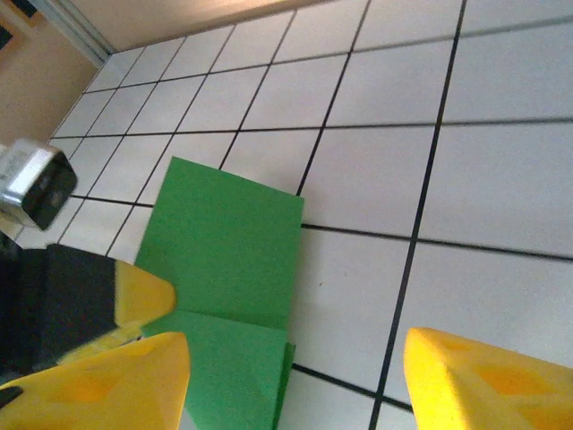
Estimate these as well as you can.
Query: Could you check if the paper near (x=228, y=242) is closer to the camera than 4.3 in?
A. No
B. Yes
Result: A. No
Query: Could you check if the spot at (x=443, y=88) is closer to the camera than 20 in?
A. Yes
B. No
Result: A. Yes
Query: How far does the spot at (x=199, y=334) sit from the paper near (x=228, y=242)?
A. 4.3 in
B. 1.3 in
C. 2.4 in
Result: C. 2.4 in
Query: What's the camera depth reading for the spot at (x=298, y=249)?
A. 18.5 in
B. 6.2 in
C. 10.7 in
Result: C. 10.7 in
